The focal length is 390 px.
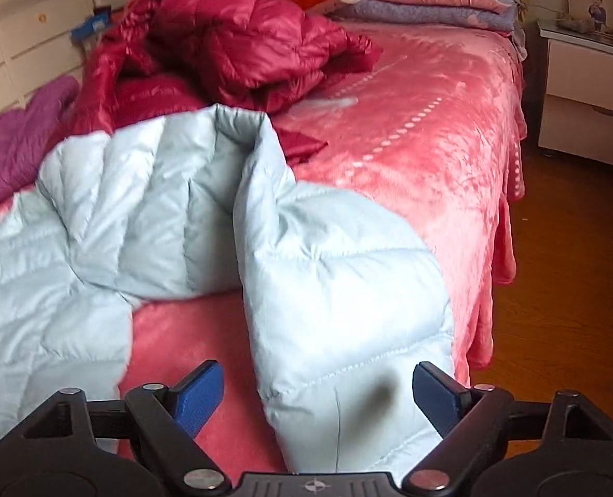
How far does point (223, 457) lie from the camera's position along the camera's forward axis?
0.467 feet

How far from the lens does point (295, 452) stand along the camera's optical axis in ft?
0.45

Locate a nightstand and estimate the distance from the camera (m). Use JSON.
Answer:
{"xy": [605, 85], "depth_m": 0.797}

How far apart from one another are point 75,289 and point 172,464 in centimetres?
19.6

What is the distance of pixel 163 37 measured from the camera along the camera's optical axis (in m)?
0.34

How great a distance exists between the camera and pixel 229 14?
1.017ft

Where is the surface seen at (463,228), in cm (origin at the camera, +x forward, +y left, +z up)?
(29.0, -12.5, 1.7)

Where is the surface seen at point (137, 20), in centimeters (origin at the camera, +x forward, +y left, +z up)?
(35.2, 19.5, 26.5)

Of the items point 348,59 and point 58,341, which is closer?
point 58,341

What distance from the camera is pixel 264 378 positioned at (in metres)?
0.14

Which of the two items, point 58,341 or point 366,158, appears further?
point 366,158

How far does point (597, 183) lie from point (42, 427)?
1397 millimetres

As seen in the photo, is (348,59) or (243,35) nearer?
(243,35)

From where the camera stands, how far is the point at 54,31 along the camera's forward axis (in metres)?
1.84

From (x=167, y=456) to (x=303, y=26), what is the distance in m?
0.38

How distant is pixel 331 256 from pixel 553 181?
1.16 metres

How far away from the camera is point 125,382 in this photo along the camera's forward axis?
16.8 centimetres

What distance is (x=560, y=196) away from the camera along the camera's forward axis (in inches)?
37.52
